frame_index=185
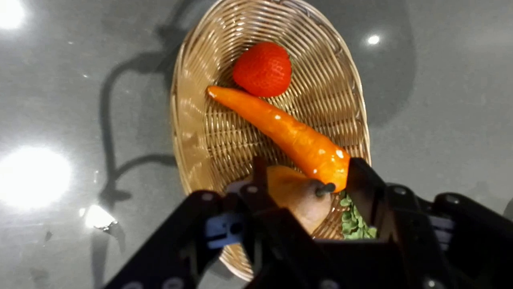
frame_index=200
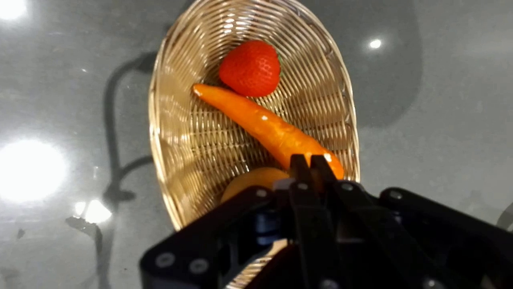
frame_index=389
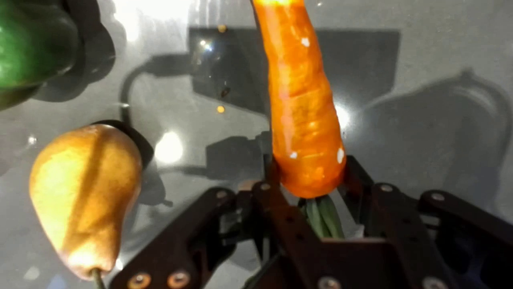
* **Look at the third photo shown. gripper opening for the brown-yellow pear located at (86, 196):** 60 millimeters
